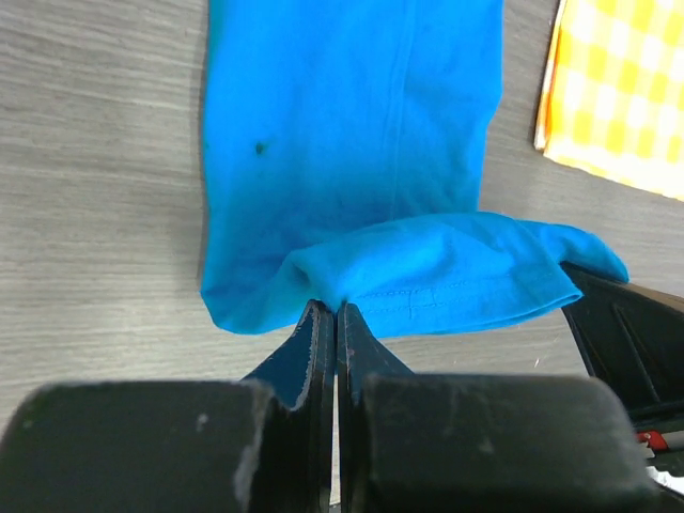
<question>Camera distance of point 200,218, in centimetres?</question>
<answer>Around 22.2 cm.</answer>
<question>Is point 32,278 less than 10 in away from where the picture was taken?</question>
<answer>Yes.</answer>
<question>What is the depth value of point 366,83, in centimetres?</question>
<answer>Around 24.3 cm.</answer>
